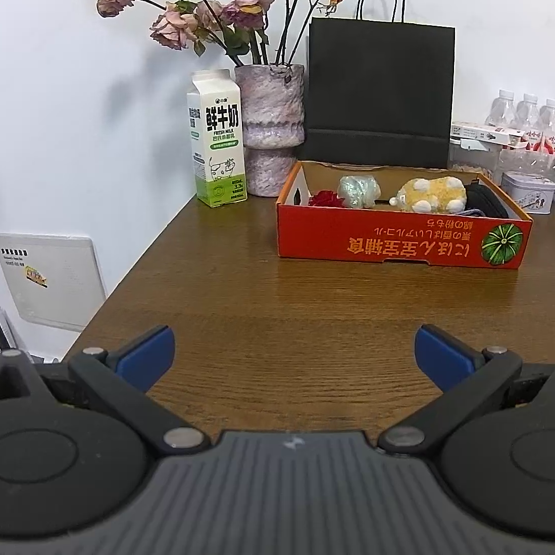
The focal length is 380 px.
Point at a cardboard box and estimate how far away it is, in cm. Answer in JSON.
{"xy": [379, 234], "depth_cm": 44.5}
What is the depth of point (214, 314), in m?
0.373
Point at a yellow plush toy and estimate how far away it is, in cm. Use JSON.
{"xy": [421, 196], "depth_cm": 48.8}
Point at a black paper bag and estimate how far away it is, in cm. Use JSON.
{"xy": [379, 93], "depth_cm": 60.5}
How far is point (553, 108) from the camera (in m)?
0.644
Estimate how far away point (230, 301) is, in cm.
39.3
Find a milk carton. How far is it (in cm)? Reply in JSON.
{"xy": [214, 100], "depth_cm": 57.8}
